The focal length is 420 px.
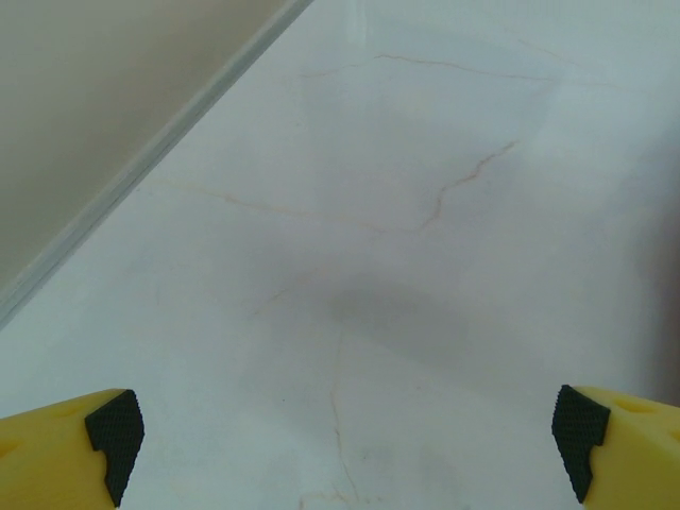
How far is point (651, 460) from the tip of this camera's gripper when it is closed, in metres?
0.055

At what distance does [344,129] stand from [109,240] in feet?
0.564

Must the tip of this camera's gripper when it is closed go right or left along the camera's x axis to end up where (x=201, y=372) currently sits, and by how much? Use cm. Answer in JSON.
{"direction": "left", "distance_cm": 7.6}

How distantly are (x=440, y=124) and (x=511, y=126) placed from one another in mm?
49

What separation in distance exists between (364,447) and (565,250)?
15.8 centimetres

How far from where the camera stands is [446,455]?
0.196 m

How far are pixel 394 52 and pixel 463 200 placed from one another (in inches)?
5.82

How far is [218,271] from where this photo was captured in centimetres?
24.8

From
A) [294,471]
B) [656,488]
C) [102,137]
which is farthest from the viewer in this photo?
[102,137]

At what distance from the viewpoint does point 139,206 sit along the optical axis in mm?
273

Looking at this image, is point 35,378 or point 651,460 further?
point 35,378

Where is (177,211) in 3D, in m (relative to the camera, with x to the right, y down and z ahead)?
(-0.106, -0.026, 0.270)

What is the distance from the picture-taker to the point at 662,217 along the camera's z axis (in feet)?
0.816

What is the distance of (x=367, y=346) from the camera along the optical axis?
0.728 feet

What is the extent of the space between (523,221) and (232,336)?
184 mm

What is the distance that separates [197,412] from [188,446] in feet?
0.052

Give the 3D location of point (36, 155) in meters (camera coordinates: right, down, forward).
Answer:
(-0.194, -0.062, 0.264)

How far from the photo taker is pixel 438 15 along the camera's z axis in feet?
1.148

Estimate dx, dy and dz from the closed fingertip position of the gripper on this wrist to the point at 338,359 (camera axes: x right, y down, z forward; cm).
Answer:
(-0.3, 2.2, 12.6)

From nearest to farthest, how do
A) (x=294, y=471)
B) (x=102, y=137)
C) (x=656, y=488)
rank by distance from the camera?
(x=656, y=488) → (x=294, y=471) → (x=102, y=137)

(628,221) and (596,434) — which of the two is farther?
(628,221)

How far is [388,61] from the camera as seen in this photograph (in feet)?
1.070

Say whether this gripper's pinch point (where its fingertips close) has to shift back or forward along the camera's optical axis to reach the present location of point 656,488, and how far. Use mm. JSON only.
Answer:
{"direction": "back", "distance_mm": 28}

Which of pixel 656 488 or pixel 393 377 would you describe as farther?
pixel 393 377

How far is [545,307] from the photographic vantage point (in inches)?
8.92

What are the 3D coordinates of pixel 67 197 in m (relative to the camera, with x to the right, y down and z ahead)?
(-0.186, -0.038, 0.281)

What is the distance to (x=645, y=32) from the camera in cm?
32.6
